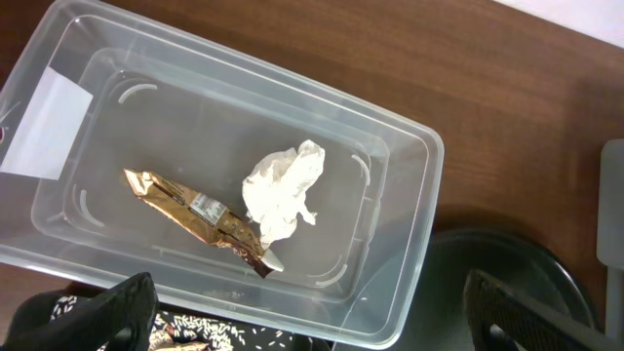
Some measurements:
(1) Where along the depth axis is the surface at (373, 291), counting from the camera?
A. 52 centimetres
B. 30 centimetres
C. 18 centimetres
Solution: B
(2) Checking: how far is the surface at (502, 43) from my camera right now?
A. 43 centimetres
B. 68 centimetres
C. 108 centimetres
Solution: A
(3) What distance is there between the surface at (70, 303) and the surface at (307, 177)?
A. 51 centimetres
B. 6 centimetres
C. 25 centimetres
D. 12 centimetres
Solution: C
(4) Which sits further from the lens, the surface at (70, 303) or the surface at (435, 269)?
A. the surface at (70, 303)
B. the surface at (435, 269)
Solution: B
